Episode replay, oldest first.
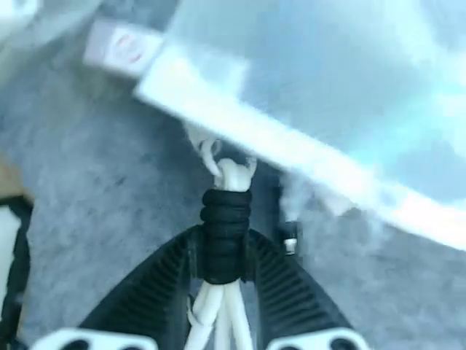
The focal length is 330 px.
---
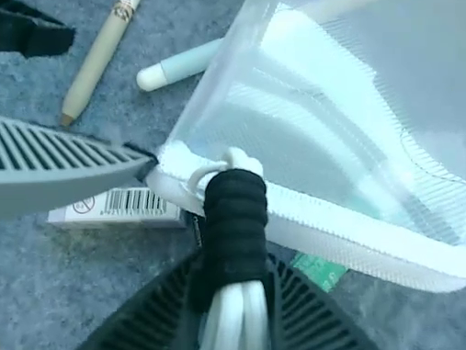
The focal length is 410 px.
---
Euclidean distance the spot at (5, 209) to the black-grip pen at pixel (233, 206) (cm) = 5.3
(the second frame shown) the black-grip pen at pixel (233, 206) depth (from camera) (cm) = 10.7
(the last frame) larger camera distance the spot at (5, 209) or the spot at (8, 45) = spot at (8, 45)
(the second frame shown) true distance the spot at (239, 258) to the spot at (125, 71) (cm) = 16.5
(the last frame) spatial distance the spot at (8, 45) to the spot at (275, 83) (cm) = 11.1
